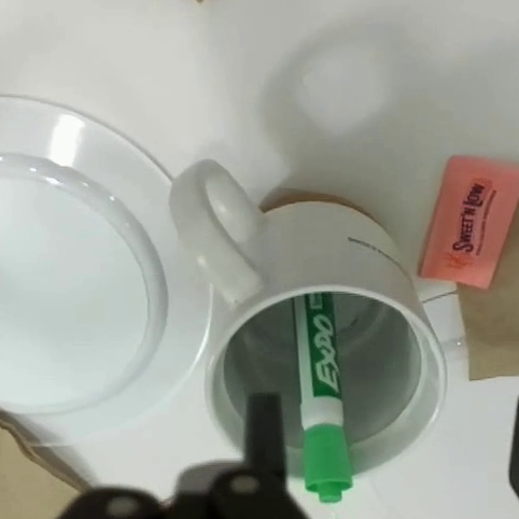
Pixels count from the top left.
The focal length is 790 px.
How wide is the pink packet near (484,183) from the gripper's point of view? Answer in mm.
37 millimetres
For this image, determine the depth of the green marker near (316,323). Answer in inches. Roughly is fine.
The depth is 13 inches.
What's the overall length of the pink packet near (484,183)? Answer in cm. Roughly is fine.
It measures roughly 6 centimetres.
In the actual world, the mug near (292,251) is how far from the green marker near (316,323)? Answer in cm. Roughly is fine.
About 4 centimetres apart.
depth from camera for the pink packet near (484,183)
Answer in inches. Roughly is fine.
Estimated at 14 inches.
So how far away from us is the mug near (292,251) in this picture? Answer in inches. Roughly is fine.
Around 12 inches.
